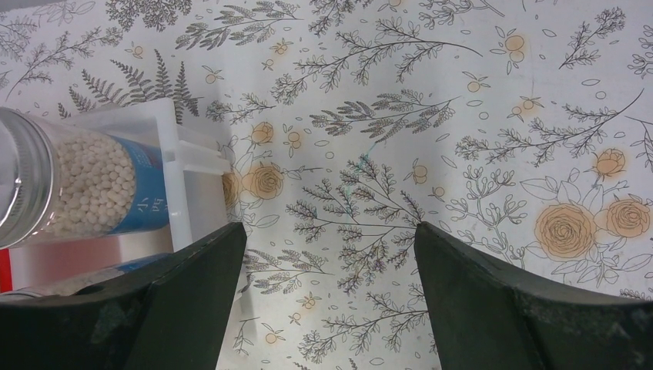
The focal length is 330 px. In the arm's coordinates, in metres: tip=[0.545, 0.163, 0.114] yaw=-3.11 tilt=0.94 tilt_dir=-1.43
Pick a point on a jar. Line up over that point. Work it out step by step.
Jar: pixel (82, 186)
Where the gripper would land: (350, 221)
Offset right in the picture ≈ -0.110 m
Offset up in the picture ≈ 0.019 m
Picture right, in the arm's axes = (cos(yaw), sin(yaw)) = (cos(-3.11), sin(-3.11)) = (-1.000, -0.032)
Picture up, in the arm's axes = (-sin(yaw), cos(yaw)) = (0.032, -1.000)
Move = offset right × picture right + offset up × picture up = -0.110 × (-1.000, -0.032) + 0.019 × (0.032, -1.000) = (0.111, -0.015) m
Goal = tip + move = (0.545, 0.163) + (0.111, -0.015) = (0.656, 0.148) m
Length of the move = √(0.111² + (-0.015)²) = 0.112 m
Lined up to begin with (within 0.02 m)? 0.112 ≥ 0.02, so no
